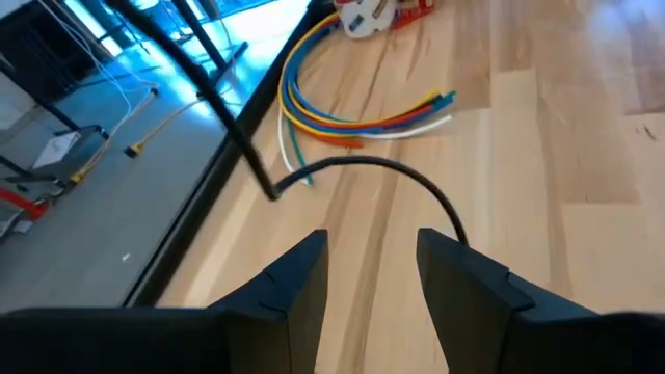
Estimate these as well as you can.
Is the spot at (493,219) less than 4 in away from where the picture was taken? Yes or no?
No

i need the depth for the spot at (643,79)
26.7 cm

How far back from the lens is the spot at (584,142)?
25.0 cm

